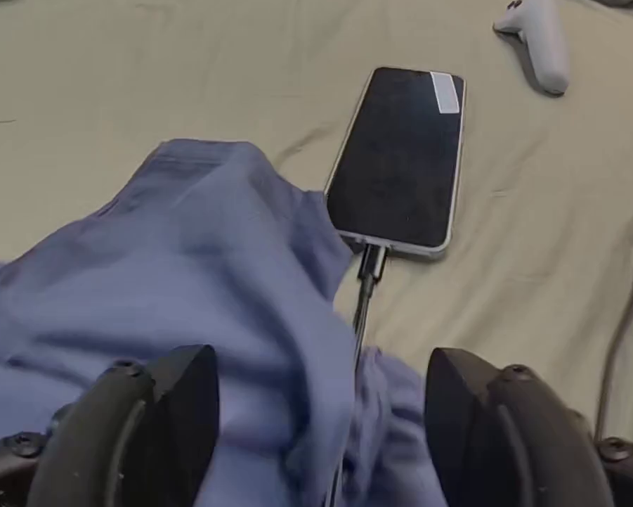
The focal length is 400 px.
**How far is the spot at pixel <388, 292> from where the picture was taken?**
It's about 19.0cm away.

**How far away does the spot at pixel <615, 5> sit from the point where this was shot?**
I'd estimate 32.4cm.

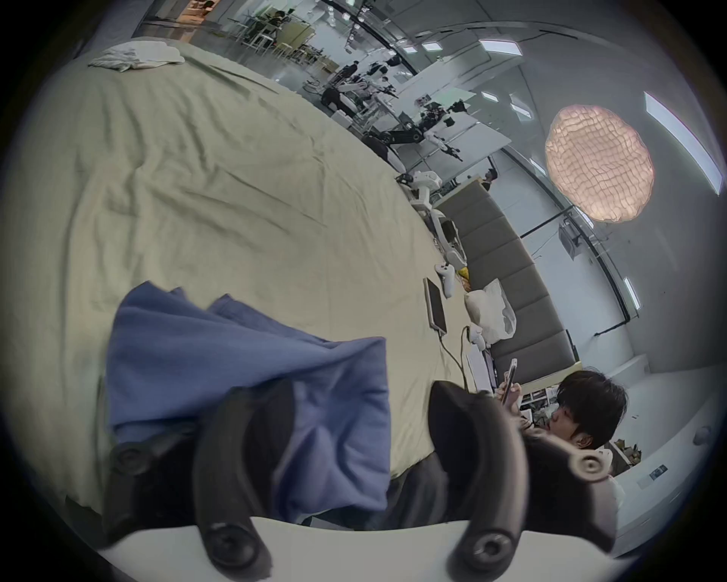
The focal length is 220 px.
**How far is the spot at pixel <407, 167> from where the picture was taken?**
It's about 335.3cm away.

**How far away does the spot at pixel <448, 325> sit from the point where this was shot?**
I'd estimate 54.8cm.

